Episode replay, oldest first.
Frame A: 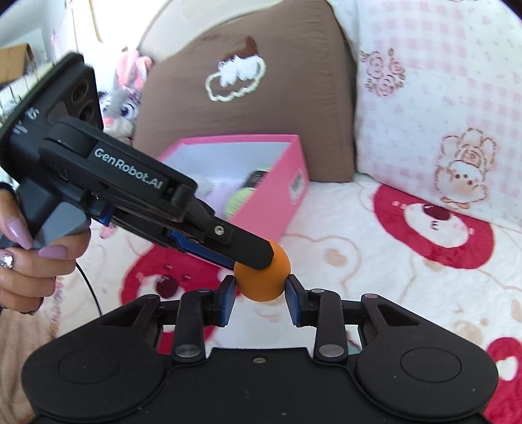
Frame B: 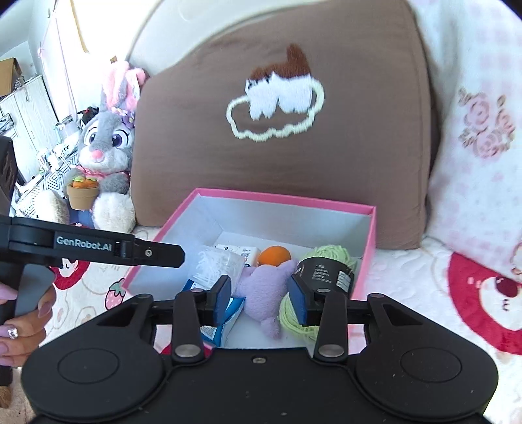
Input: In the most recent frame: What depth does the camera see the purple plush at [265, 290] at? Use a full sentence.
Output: Measured from the camera, the purple plush at [265, 290] is 30.3 centimeters away.
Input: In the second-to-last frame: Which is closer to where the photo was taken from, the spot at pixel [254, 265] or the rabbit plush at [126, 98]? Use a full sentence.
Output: Comparing the spot at pixel [254, 265] and the rabbit plush at [126, 98], the smaller distance from the camera belongs to the spot at pixel [254, 265].
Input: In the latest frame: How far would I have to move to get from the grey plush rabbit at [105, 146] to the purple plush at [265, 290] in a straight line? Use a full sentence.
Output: In the real scene, the grey plush rabbit at [105, 146] and the purple plush at [265, 290] are separated by 51.9 centimeters, point to point.
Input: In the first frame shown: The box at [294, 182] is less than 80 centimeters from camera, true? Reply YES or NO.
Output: YES
